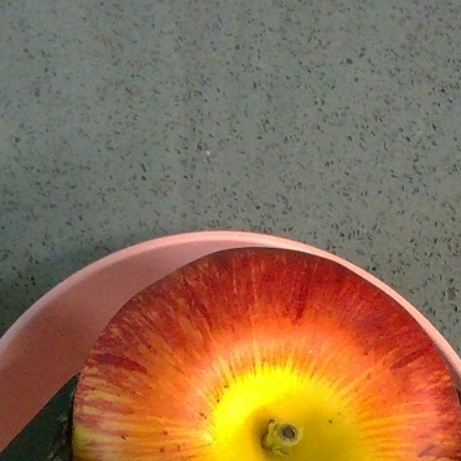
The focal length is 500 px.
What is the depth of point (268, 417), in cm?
7.5
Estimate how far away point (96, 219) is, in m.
0.205
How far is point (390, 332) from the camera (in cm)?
7.8
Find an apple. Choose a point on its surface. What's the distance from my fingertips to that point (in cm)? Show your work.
Where the fingertips would meet: pixel (244, 381), depth ~ 10.2 cm
Apple: pixel (267, 412), depth ~ 7.5 cm
Forward = object depth - fingertip depth = 7.5 - 10.2 = -2.7 cm
Right of the fingertips ~ 0.1 cm
Down from the fingertips ~ -0.1 cm
Total distance = sqrt(forward**2 + right**2 + down**2) = sqrt((-2.7)**2 + 0.1**2 + (-0.1)**2) = 2.7 cm
